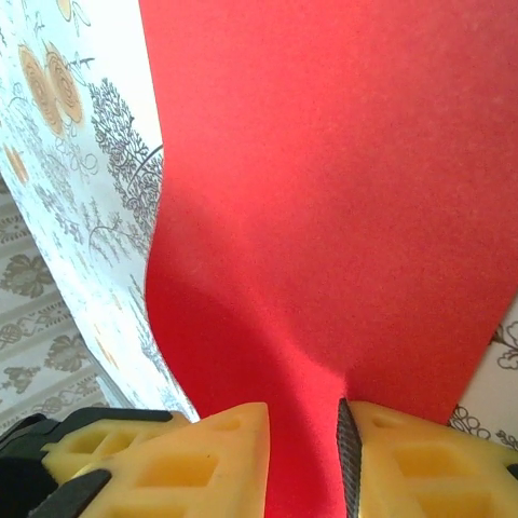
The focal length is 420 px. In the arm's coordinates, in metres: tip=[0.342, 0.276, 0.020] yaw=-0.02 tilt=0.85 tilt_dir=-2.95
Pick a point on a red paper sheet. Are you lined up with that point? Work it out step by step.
Red paper sheet: at (376, 157)
Where the gripper would land if lowered straight down: (335, 397)
Offset right in the image ≈ 0.006 m
Offset up in the image ≈ 0.060 m
Image right, in the arm's axes = (cos(yaw), sin(yaw)) = (cos(-0.02), sin(-0.02)) = (1.000, -0.020)
Image up, in the arm's axes = (-sin(yaw), cos(yaw)) = (0.020, 1.000)
Move = offset right * image right + offset up * image up = 0.006 * (1.000, -0.020) + 0.060 * (0.020, 1.000) = (0.007, 0.060) m
New position = tip + move = (0.342, 0.276) + (0.007, 0.060) = (0.349, 0.336) m
Length of the move = sqrt(0.007^2 + 0.060^2) = 0.060 m
Lined up (within 0.02 m)? 0.060 >= 0.02, so no
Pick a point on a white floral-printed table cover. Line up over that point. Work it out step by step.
White floral-printed table cover: at (52, 75)
Where the gripper would land if lowered straight down: (335, 397)
Offset right in the image ≈ -0.157 m
Offset up in the image ≈ 0.051 m
Image right, in the arm's axes = (cos(yaw), sin(yaw)) = (cos(-0.02), sin(-0.02)) = (1.000, -0.020)
Image up, in the arm's axes = (-sin(yaw), cos(yaw)) = (0.020, 1.000)
Move = offset right * image right + offset up * image up = -0.157 * (1.000, -0.020) + 0.051 * (0.020, 1.000) = (-0.156, 0.054) m
New position = tip + move = (0.342, 0.276) + (-0.156, 0.054) = (0.186, 0.330) m
Length of the move = sqrt((-0.156)^2 + 0.054^2) = 0.165 m
Lined up to begin with (within 0.02 m)? 0.165 >= 0.02, so no
